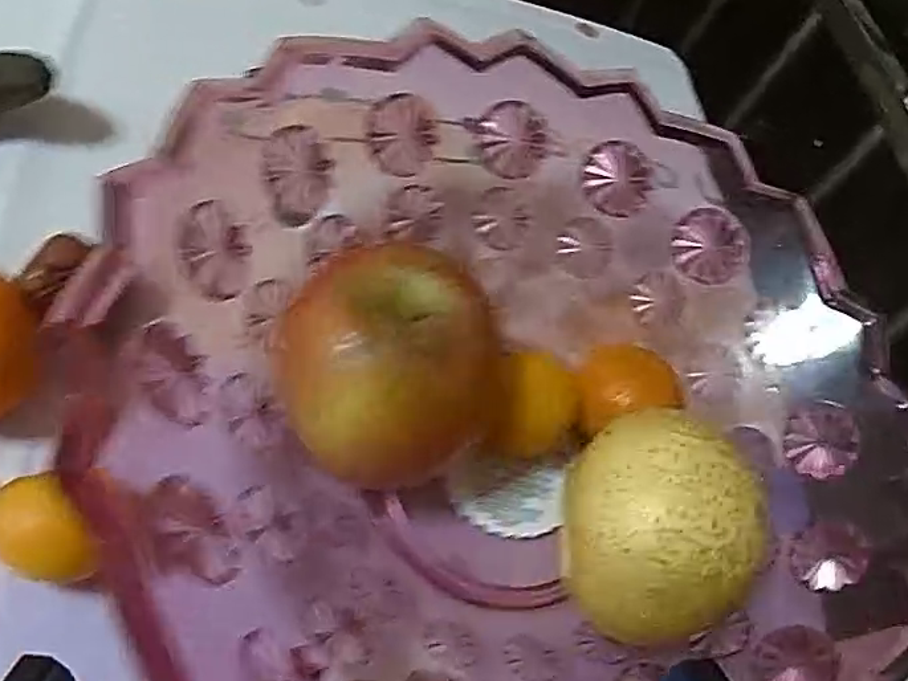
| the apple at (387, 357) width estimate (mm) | 62 |
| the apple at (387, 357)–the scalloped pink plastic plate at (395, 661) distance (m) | 0.082 |
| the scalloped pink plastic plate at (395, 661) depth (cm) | 21.7 |
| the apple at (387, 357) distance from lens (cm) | 20.9 |
